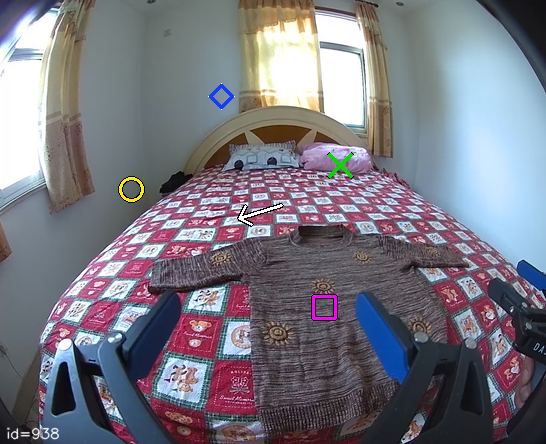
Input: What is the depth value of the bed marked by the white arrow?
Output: 0.77 meters
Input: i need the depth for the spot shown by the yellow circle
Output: 1.70 meters
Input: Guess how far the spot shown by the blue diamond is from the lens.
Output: 1.67 meters
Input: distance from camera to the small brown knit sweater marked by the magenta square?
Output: 0.37 meters
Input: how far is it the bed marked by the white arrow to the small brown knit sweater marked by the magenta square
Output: 0.49 meters
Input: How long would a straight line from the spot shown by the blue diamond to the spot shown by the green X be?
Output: 1.29 meters
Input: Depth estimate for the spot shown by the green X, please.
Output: 1.48 meters
